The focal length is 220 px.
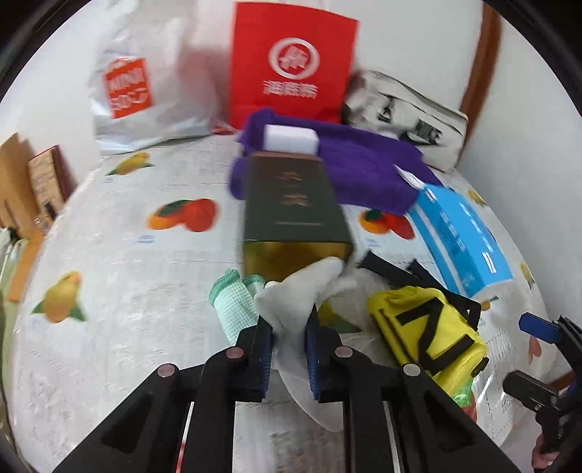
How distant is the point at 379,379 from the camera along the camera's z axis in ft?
0.22

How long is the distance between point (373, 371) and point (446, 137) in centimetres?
57.2

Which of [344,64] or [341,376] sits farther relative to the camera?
[344,64]

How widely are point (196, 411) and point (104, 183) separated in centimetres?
35.8

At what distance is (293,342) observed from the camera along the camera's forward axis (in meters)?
0.10

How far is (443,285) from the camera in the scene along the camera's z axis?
21.5cm

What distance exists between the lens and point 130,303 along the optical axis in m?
0.16

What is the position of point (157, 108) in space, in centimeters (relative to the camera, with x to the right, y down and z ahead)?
(-20.2, -22.4, 25.0)

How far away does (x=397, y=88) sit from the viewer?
0.34 m

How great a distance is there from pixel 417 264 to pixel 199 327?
0.749 feet

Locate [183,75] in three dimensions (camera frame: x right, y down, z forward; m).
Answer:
(-0.157, -0.268, 0.228)

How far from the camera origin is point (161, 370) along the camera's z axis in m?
0.07

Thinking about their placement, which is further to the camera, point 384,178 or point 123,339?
point 384,178

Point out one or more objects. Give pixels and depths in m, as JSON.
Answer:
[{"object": "dark box", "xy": [291, 203], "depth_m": 0.162}, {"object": "white cloth", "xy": [291, 291], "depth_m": 0.107}]

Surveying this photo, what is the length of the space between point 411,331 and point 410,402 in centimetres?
10.9

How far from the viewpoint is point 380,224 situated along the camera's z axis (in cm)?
26.1

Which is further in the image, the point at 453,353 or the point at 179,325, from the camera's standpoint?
the point at 179,325

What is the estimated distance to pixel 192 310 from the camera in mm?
165
